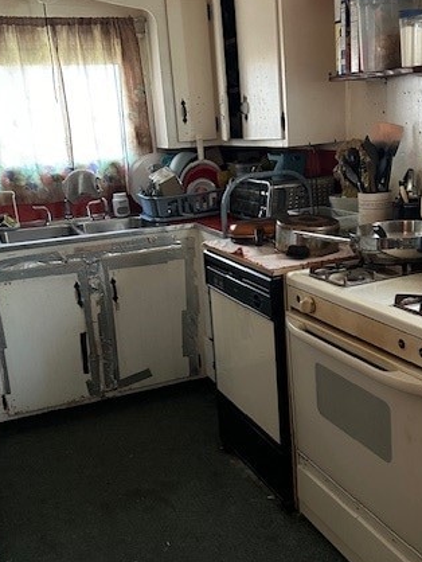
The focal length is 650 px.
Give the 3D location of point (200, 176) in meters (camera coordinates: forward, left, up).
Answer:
(3.49, 0.05, 0.56)

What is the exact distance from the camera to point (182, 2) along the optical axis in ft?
11.5

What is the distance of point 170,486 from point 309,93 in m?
1.81

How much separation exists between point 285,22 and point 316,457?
186 centimetres

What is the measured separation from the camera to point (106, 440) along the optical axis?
3012 millimetres

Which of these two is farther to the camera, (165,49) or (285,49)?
(165,49)

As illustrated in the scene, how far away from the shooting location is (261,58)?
9.99ft

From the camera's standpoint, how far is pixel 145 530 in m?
2.32

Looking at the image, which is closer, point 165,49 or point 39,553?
point 39,553

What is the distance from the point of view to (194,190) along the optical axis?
3405mm

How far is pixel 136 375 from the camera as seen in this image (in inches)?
131

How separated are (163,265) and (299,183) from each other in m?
0.82

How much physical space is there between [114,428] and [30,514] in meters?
0.70

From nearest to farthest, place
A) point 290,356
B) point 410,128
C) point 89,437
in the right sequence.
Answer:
point 290,356 → point 410,128 → point 89,437

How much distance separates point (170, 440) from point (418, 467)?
5.14 ft

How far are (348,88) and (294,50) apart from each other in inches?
12.2

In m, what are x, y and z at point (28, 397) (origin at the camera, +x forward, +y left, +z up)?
(3.14, 0.87, -0.56)

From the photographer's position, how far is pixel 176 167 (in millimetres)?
3602

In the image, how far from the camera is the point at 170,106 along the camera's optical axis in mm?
3593

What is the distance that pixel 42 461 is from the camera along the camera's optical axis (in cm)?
287

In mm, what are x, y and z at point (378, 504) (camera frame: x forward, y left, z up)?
(1793, -472, -632)

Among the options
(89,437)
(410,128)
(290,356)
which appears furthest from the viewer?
(89,437)

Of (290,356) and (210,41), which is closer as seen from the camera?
(290,356)
